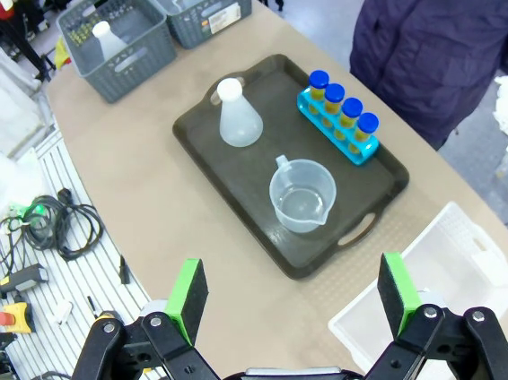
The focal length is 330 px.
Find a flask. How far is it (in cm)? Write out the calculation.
Position in the image: (238, 113)
Endpoints: (221, 113), (256, 110)
Size in pixels = √((256 - 221)² + (113 - 110)²) = 35 px
True size ≈ 6.2 cm
Depth = focal length × true size / size in pixels = 330 × 6.2 / 35 = 58.5 cm
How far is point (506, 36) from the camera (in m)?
0.46
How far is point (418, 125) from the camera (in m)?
0.72
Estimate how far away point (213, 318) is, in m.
0.51
